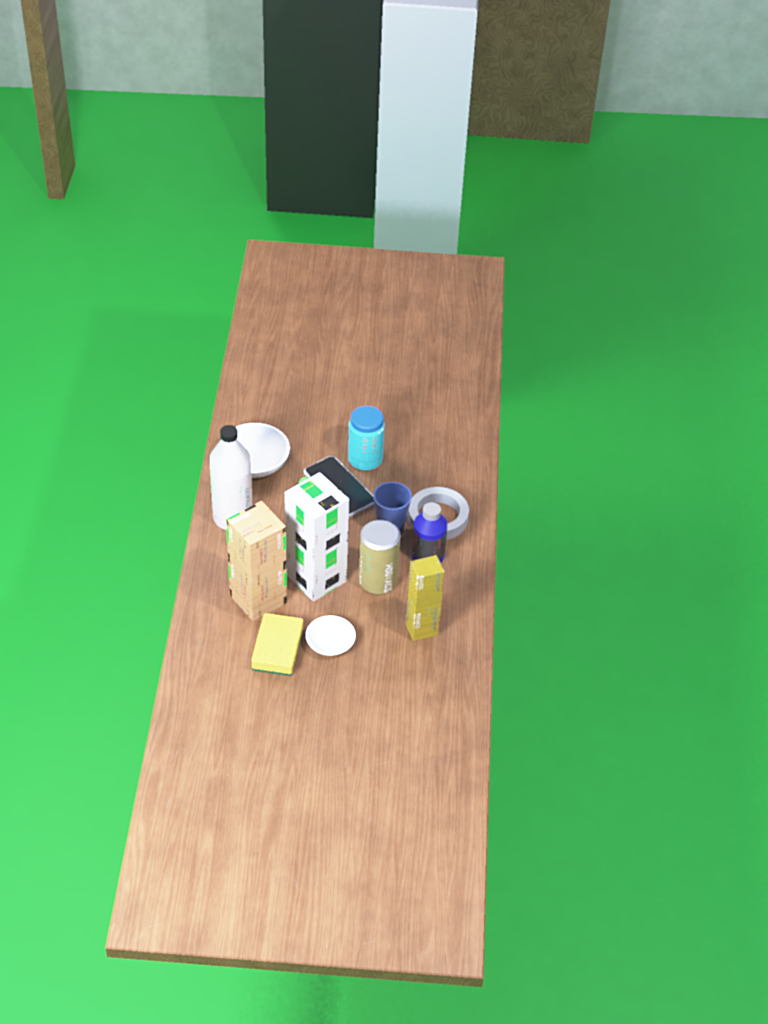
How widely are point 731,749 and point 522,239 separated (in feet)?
6.04

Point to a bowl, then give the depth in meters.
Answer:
(330,635), 2.729 meters

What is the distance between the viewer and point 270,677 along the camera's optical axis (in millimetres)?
2671

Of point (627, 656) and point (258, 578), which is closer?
point (258, 578)

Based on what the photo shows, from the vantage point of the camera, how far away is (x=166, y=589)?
390.2 centimetres

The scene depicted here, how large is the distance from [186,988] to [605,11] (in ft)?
10.18

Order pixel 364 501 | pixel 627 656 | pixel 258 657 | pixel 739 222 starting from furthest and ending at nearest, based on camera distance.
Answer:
pixel 739 222, pixel 627 656, pixel 364 501, pixel 258 657

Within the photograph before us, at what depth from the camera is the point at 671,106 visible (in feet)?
17.44

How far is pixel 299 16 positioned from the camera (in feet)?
14.53

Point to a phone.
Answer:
(343, 483)

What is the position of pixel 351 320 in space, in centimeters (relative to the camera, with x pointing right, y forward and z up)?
(-6.5, 328.0, 38.2)

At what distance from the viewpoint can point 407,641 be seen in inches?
107.54

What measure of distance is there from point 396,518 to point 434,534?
8.9 centimetres

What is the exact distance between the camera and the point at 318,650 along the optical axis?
268.5 cm

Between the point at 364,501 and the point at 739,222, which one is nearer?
the point at 364,501

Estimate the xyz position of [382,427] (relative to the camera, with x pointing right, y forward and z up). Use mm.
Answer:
(-3, 2943, 151)

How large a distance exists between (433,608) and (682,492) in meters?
1.65

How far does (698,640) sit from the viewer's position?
3853mm

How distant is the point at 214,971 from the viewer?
3.24 m
